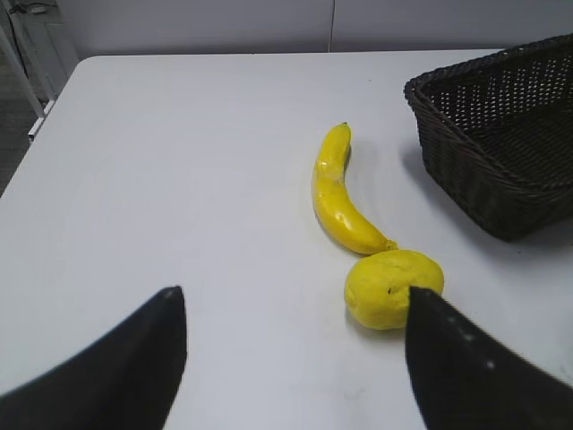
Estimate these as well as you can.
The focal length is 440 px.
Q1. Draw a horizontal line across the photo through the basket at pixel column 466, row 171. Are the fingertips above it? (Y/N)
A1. N

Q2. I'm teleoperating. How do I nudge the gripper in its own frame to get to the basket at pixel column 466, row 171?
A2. 162 millimetres right; 45 millimetres down; 297 millimetres forward

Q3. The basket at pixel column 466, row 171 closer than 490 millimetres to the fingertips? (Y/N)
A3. Y

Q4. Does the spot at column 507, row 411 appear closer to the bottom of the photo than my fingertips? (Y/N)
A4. Y

